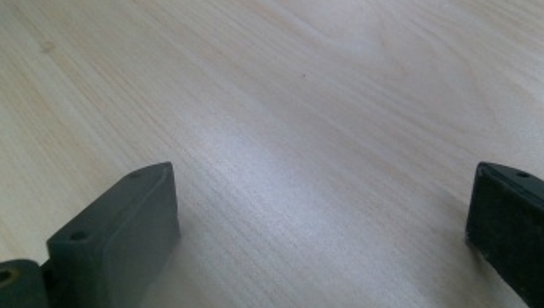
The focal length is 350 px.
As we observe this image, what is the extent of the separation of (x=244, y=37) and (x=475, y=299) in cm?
11.9

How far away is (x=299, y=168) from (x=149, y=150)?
5.0 centimetres

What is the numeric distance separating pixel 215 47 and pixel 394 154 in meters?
0.079

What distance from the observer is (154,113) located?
0.125 m

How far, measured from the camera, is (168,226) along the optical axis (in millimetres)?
87

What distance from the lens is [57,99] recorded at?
5.13 inches

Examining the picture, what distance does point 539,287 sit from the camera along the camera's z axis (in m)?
0.064

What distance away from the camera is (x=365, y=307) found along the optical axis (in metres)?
0.090

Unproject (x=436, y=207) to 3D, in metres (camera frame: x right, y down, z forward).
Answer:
(0.049, 0.016, 0.102)

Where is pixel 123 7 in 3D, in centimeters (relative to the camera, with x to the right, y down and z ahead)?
(-6.3, -6.3, 15.3)

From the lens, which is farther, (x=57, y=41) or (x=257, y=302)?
(x=57, y=41)

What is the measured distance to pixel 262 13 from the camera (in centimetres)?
14.7

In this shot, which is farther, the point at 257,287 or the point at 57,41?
the point at 57,41

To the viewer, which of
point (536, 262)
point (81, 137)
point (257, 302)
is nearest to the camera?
point (536, 262)

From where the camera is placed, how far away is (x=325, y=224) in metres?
0.102

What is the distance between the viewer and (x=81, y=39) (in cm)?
14.5

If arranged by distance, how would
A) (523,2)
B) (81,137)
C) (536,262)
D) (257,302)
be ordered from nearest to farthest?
(536,262), (257,302), (81,137), (523,2)

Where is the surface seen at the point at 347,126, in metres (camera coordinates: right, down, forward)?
(0.026, -0.009, 0.118)

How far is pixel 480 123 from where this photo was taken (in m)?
0.115

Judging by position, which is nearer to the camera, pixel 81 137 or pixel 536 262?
pixel 536 262

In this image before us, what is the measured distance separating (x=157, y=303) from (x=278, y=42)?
0.100 metres
